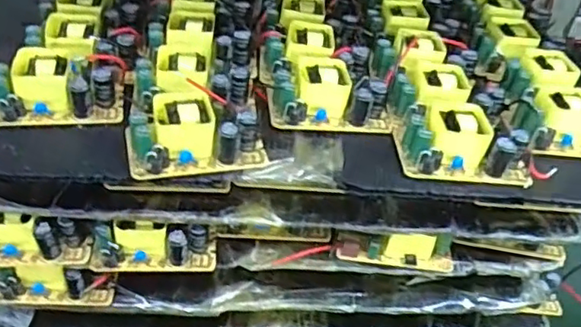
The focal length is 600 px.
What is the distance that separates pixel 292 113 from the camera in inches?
11.88

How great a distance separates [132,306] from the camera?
1.047ft

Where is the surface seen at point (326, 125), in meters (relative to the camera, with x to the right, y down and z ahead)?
(0.018, -0.020, 0.311)

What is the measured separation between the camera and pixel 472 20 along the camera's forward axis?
0.395 meters

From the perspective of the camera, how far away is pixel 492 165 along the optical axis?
0.955 ft

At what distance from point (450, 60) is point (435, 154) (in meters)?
0.084

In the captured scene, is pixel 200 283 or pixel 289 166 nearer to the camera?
pixel 289 166

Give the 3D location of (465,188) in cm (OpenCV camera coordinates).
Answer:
(8.4, 1.2, 29.2)

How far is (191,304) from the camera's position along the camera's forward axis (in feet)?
1.063

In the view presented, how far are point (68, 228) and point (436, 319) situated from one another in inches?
8.73

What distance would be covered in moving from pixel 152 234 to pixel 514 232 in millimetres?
188

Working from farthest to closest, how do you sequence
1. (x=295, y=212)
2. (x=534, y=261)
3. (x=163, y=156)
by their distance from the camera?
(x=534, y=261) → (x=295, y=212) → (x=163, y=156)

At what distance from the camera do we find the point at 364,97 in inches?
11.95

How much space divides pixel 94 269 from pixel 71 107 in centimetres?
8.3

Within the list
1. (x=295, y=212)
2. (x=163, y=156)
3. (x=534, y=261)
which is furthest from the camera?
(x=534, y=261)

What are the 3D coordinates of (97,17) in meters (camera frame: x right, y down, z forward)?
(-0.107, -0.081, 0.330)

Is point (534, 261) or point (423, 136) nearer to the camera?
point (423, 136)

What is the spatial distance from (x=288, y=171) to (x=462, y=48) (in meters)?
0.139

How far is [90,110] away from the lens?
296 mm

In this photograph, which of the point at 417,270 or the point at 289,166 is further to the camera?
the point at 417,270

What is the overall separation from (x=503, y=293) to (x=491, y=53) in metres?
0.143

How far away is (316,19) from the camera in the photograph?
35.7 centimetres

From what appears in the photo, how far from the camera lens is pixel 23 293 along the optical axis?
0.309m
